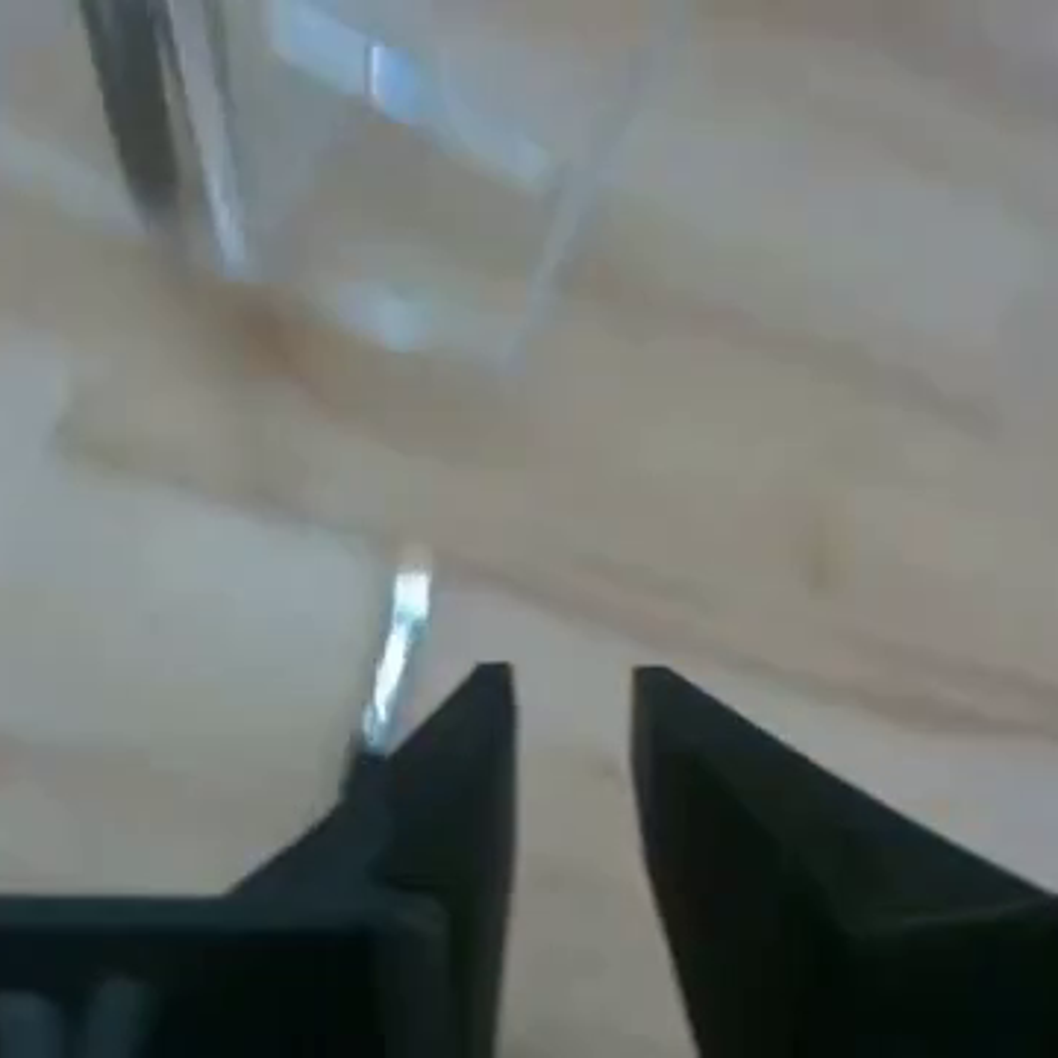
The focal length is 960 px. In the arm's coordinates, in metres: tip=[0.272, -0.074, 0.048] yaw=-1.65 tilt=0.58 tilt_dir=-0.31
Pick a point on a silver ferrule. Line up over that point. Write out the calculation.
Silver ferrule: pixel (395, 653)
Where the gripper would land: (482, 707)
Gap right in the picture ≈ -0.016 m
Gap up in the picture ≈ 0.009 m
Picture right, in the arm's axes = (cos(yaw), sin(yaw)) = (cos(-1.65), sin(-1.65)) = (-0.079, -0.997)
Picture up, in the arm's axes = (-sin(yaw), cos(yaw)) = (0.997, -0.079)
Move = gap right × picture right + gap up × picture up = -0.016 × (-0.079, -0.997) + 0.009 × (0.997, -0.079) = (0.010, 0.015) m
Goal = tip + move = (0.272, -0.074) + (0.010, 0.015) = (0.282, -0.059) m
Distance to move = √(0.010² + 0.015²) = 0.018 m
Lined up before the move (within 0.02 m)? 0.018 < 0.02, so yes
